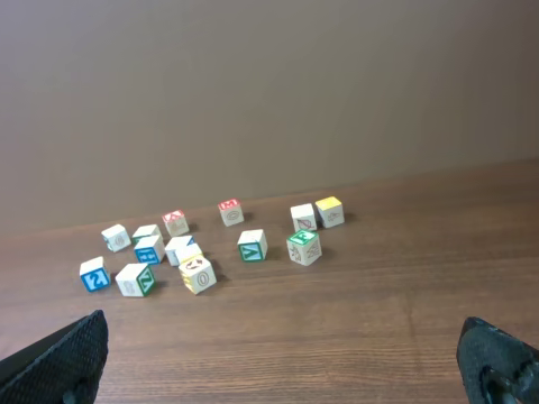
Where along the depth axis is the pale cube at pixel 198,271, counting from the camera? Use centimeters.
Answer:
about 42 cm
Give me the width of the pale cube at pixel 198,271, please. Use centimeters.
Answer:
about 3 cm
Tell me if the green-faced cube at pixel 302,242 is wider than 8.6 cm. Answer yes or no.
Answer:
no
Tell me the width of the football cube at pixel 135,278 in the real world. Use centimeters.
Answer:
about 4 cm
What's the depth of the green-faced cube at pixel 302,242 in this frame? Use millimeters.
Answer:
about 433 mm
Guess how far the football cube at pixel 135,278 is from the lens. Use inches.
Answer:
about 17 in
